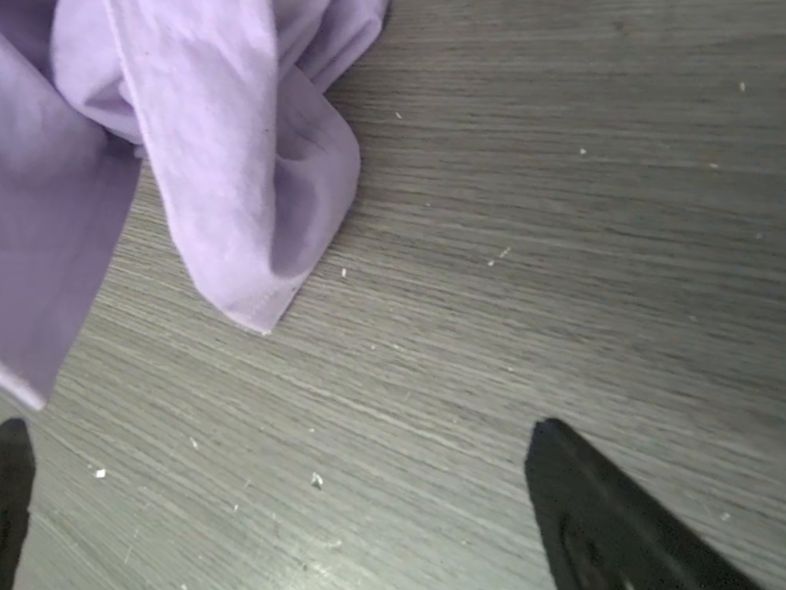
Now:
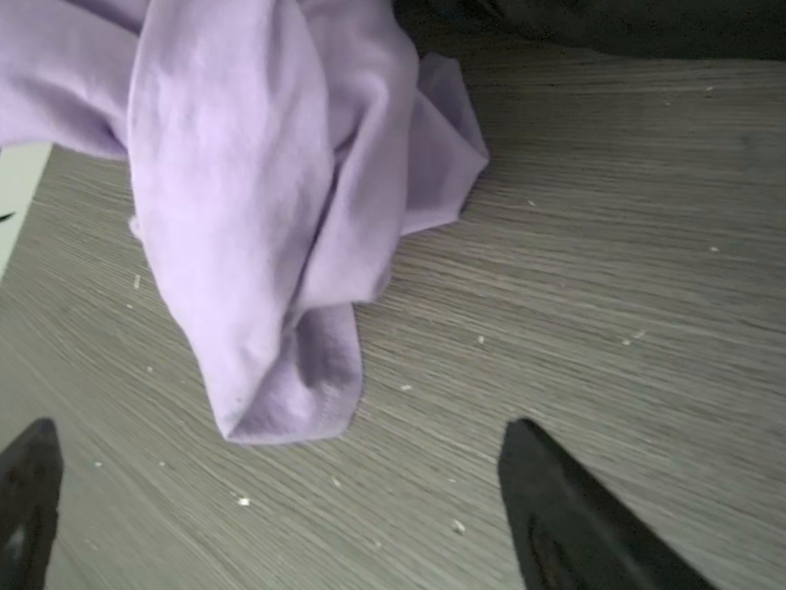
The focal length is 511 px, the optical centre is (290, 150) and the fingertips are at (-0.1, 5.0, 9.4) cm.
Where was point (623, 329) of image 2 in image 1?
[487, 248]
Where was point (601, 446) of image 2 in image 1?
[462, 379]
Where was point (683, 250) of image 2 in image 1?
[551, 155]
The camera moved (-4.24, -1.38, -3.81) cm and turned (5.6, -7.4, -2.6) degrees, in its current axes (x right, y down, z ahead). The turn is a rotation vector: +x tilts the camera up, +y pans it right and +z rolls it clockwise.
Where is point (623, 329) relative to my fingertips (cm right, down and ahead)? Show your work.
Match in image 1: (487, 248)
Lens distortion: small
Without the rotation = (487, 248) rotated by (-5.6, 7.4, 2.6) degrees = (567, 320)
Disparity in x = 567 - 623 = -56 px
Pixels from centre = 567 - 290 = 277 px
Depth = (focal length * move right - pixels from centre * move ahead) / disparity = (511 * (-4.24) - 277 * (-3.81)) / (-56) = (-2166.64 - (-1055.37)) / (-56) = -1111.27 / (-56) = 19.8 cm
Right of the camera: about 13.0 cm
Down from the camera: about 6.5 cm
Offset = (right, down, depth) - fingertips = (13.0, 6.5, 19.8) - (-0.1, 5.0, 9.4) = (13.1, 1.5, 10.4) cm
Between the fingers? no
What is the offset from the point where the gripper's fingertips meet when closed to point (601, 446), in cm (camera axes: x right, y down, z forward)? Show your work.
Match in image 1: (462, 379)
Lens distortion: small
Without the rotation = (462, 379) rotated by (-5.6, 7.4, 2.6) degrees = (538, 467)
Disparity in x = 538 - 601 = -63 px
Pixels from centre = 538 - 290 = 248 px
Depth = (focal length * move right - pixels from centre * move ahead) / disparity = (511 * (-4.24) - 248 * (-3.81)) / (-63) = (-2166.64 - (-944.88)) / (-63) = -1221.76 / (-63) = 19.4 cm
Right of the camera: about 11.9 cm
Down from the camera: about 10.5 cm
Offset = (right, down, depth) - fingertips = (11.9, 10.5, 19.4) - (-0.1, 5.0, 9.4) = (12.0, 5.5, 10.0) cm
Between the fingers? no
